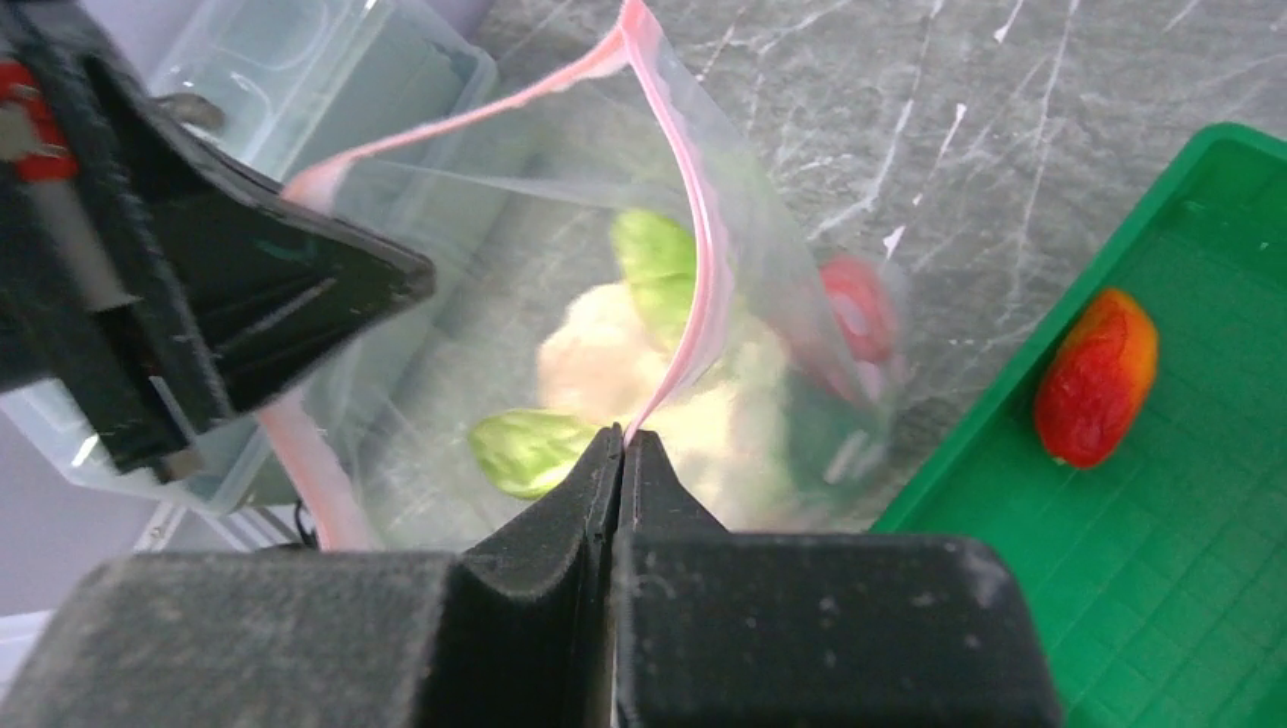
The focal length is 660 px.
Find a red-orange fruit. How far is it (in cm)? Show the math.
Location: (1096, 376)
Endpoints: (1055, 457), (1140, 306)
Apparent size = sqrt((1140 - 1055)**2 + (457 - 306)**2) = 173 px
Real size ~ 10.8 cm
Depth = focal length * real size / apparent size = 660 * 10.8 / 173 = 41.2 cm
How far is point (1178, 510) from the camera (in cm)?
40.1
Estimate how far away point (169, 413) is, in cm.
15.9
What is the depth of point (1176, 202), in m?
0.43
